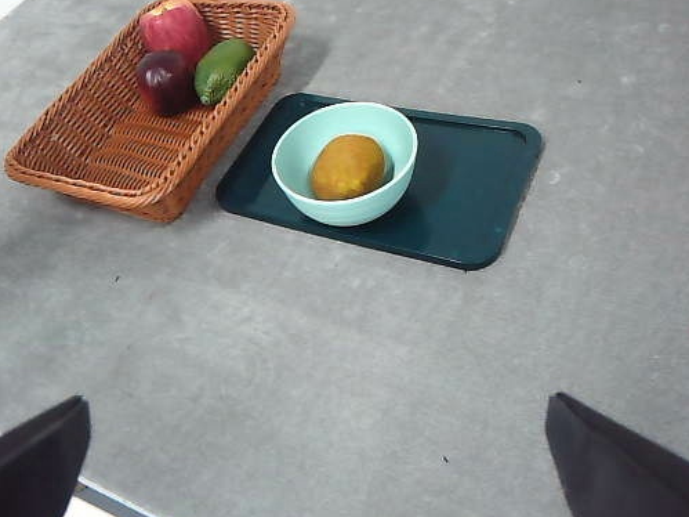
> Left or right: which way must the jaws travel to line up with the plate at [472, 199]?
right
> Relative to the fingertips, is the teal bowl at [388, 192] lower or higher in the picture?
higher
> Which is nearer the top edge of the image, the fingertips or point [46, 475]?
the fingertips
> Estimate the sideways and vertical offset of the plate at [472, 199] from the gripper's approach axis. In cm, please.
right 13.0; down 6.5
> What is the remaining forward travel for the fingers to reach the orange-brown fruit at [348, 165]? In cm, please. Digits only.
40.2
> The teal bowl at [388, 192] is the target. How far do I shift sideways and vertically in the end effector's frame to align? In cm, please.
right 5.5; down 5.0
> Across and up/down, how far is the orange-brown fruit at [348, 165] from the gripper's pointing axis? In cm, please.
right 2.5; down 3.6
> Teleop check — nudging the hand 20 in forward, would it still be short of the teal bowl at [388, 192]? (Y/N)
N
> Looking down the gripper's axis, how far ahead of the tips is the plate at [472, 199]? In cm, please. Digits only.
40.0
